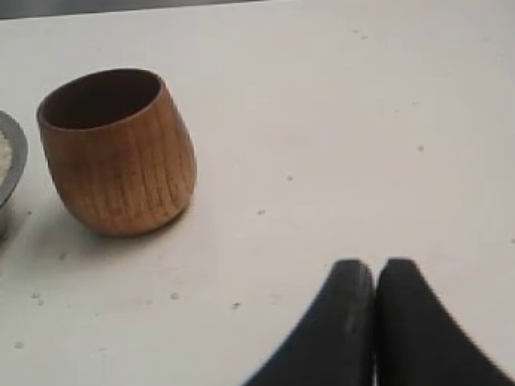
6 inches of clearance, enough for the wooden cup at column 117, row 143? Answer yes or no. yes
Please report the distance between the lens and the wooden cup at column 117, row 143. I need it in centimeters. 37.3 centimeters
